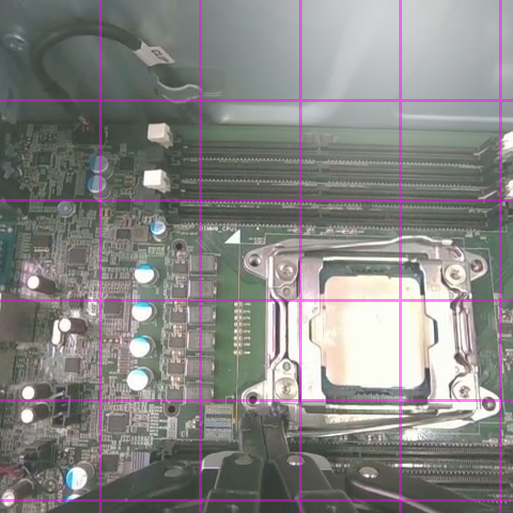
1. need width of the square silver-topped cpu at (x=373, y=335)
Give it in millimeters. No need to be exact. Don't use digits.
forty-six millimetres
